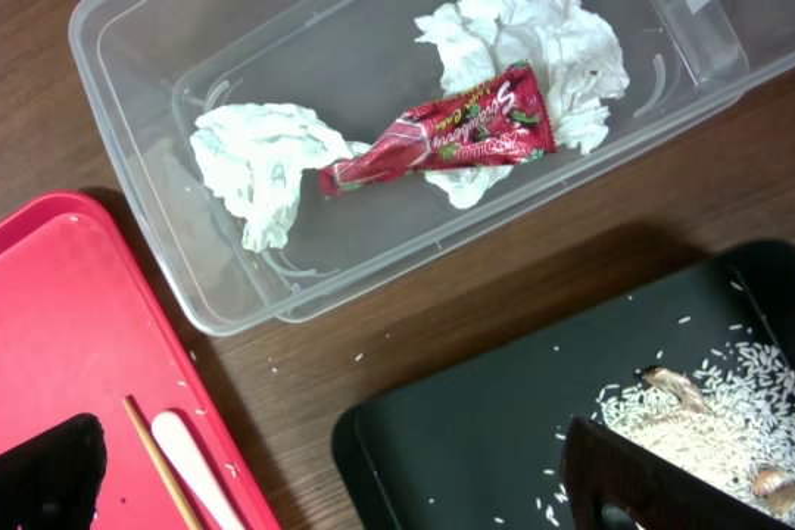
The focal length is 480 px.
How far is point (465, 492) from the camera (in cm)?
29.6
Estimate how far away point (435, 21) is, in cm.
29.2
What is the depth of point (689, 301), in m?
0.28
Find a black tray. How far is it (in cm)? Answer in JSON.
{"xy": [446, 446], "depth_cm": 29.9}
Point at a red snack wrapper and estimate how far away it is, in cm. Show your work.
Pixel: (482, 127)
Edges: (321, 183), (544, 104)
Size in the image = √((544 − 321)² + (183 − 104)²) = 237 px
Real size ≈ 13.4 cm
Distance from the camera = focal length × real size / size in the image = 480 × 13.4 / 237 = 27.1 cm
